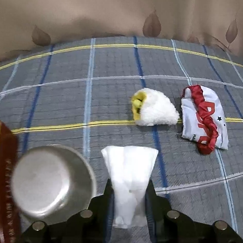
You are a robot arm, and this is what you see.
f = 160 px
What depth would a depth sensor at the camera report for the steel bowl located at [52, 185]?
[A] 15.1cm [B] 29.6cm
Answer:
[A] 15.1cm
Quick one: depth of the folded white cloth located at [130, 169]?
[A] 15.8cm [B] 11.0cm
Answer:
[B] 11.0cm
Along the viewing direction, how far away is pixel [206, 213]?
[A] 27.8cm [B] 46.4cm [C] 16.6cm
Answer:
[C] 16.6cm
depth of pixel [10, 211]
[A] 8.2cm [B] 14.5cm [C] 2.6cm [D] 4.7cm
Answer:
[B] 14.5cm
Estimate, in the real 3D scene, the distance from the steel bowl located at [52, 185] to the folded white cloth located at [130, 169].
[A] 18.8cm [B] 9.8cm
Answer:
[B] 9.8cm
